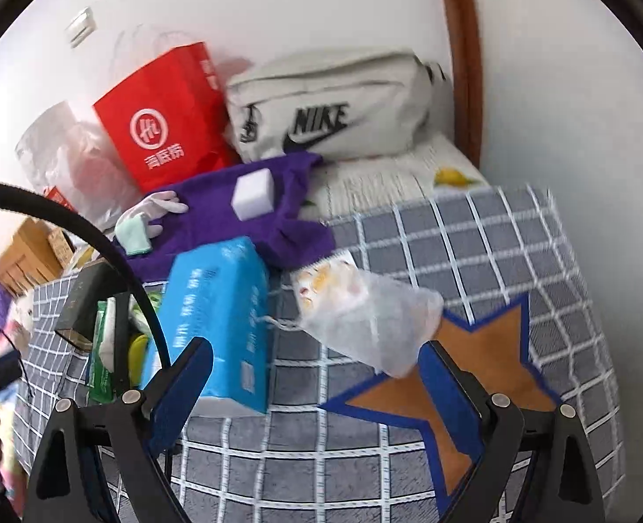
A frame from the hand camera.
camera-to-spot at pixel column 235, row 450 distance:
7 inches
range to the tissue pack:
7 inches
